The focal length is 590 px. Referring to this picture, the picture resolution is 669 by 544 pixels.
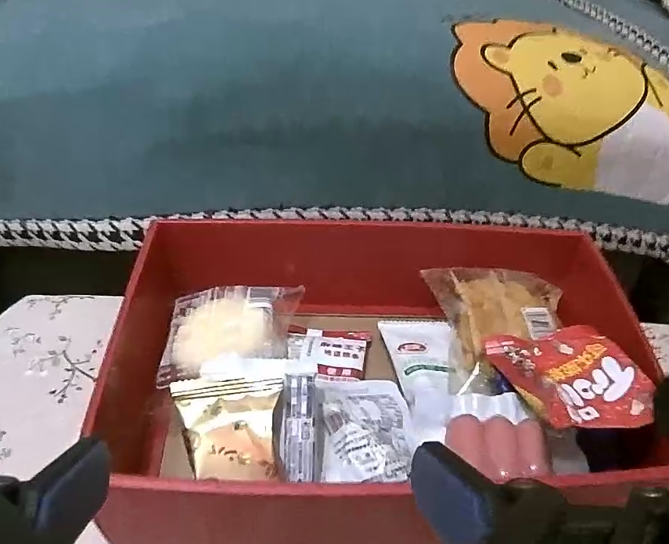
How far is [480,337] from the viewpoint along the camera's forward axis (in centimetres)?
31.9

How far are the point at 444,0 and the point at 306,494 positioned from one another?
0.515 m

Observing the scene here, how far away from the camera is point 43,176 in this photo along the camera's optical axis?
0.407 meters

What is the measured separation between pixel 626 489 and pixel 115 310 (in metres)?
0.331

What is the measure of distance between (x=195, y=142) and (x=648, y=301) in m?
0.541

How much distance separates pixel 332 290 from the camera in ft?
1.231

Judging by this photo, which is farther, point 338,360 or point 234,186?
point 234,186

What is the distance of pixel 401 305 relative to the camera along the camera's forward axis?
0.383 meters

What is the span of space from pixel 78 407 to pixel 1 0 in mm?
696

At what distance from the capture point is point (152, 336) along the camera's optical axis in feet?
1.024

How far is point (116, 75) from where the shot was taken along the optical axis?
0.396 metres

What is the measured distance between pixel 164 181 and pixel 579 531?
0.387 metres

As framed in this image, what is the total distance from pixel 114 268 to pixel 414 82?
26.7 centimetres

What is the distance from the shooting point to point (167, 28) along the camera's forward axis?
16.74 inches

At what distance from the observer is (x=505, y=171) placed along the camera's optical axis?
0.449 meters

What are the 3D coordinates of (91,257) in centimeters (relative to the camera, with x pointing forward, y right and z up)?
(42.8, -18.8, 1.3)

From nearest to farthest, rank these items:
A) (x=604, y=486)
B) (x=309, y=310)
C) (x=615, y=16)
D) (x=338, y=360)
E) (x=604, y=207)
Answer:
(x=604, y=486), (x=338, y=360), (x=309, y=310), (x=604, y=207), (x=615, y=16)

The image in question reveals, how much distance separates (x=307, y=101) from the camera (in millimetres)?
412

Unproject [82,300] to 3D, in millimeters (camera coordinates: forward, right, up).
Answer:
(391, -179, -19)

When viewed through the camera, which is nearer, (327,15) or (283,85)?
(283,85)

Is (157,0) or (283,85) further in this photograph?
(157,0)

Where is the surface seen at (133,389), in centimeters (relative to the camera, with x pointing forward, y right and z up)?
(27.8, -10.1, -5.9)

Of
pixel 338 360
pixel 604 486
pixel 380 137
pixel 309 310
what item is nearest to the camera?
pixel 604 486
